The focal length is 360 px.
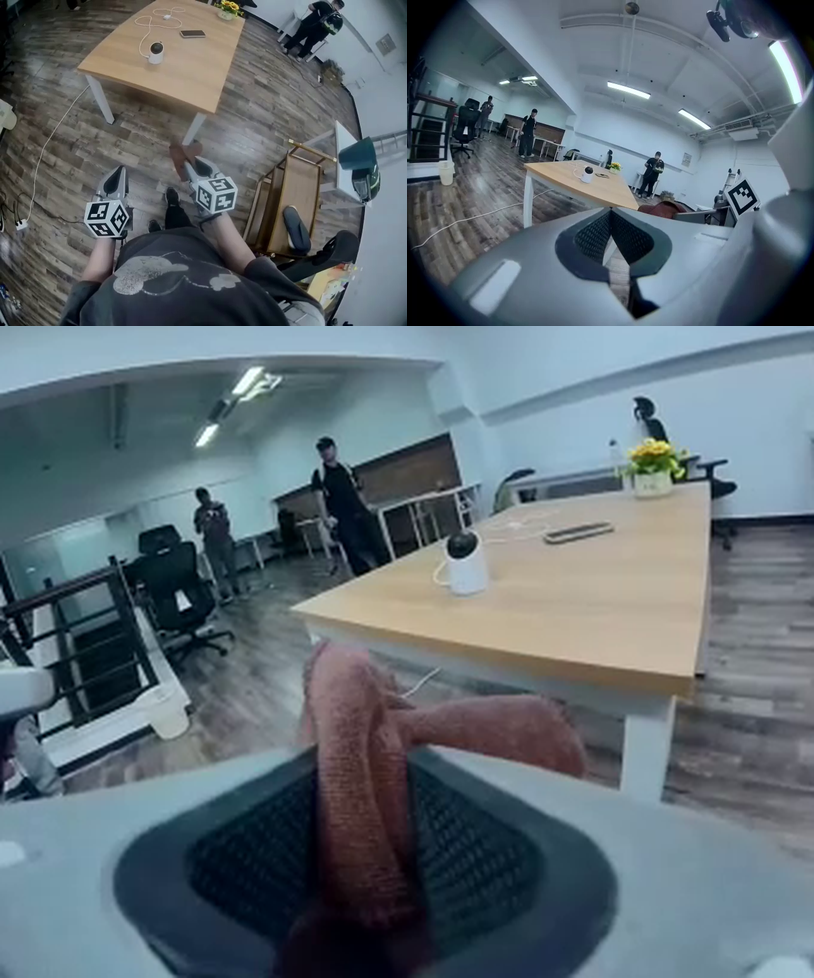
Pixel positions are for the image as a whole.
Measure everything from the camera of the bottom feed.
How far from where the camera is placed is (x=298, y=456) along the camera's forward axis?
5.025 meters

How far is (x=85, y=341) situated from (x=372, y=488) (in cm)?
424.3

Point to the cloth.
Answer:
(374, 775)

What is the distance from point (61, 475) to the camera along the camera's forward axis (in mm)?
3490

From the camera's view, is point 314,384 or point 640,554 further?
point 314,384

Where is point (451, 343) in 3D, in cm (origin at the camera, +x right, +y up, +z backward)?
(56.1, 324.5, -298.4)

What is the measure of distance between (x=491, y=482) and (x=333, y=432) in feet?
9.861

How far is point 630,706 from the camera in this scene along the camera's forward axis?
376 mm

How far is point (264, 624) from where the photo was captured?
337.2cm

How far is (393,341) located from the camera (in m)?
2.535

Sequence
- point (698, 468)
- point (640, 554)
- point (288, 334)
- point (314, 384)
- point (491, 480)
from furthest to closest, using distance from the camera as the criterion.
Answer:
point (314, 384) > point (491, 480) > point (698, 468) > point (288, 334) > point (640, 554)

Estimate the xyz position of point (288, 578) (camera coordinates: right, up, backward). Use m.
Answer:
(-1.716, 1.019, -4.973)

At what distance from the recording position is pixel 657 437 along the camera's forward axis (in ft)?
6.716

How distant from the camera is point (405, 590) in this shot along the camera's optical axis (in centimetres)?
77.3

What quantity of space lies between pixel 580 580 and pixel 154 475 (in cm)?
621.9

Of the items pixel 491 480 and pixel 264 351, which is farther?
pixel 491 480

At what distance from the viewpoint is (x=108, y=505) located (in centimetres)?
408.9

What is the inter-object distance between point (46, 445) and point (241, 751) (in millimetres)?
5723
